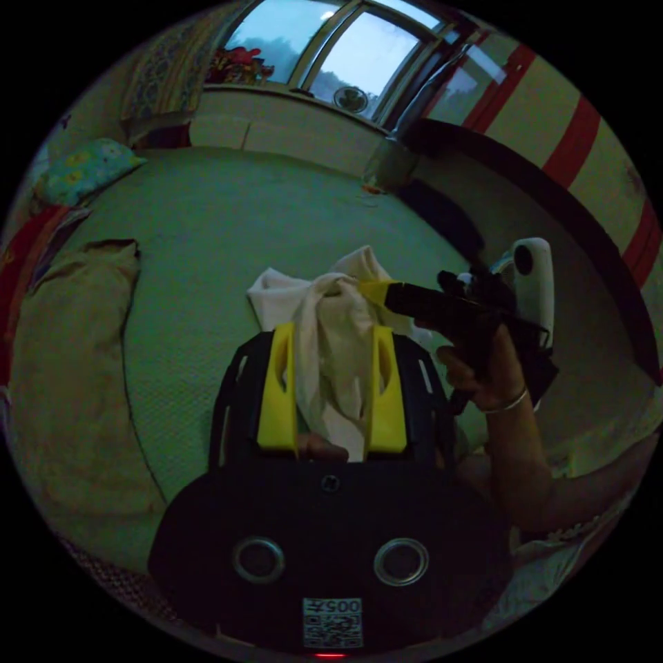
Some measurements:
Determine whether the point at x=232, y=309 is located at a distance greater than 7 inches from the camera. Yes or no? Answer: Yes.
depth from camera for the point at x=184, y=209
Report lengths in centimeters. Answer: 49.0 centimeters.
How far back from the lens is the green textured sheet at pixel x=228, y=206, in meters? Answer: Close to 0.583 meters.
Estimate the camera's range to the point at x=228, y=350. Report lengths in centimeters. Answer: Approximately 35.2 centimeters.
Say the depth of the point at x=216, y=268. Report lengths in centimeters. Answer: Somewhere near 42.1 centimeters.
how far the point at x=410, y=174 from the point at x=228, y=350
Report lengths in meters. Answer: Looks like 3.027 meters.
